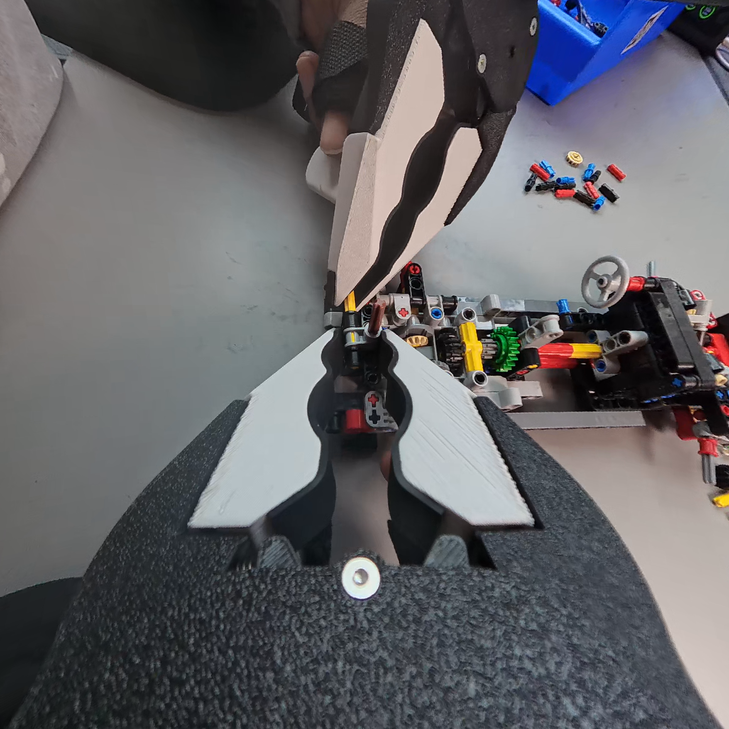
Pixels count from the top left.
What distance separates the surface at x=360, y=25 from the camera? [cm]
approx. 13.1 cm
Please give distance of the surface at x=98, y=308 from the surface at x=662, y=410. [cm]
approx. 30.9 cm
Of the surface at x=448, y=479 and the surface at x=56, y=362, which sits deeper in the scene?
the surface at x=56, y=362
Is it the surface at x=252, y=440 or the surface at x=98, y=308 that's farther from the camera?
the surface at x=98, y=308
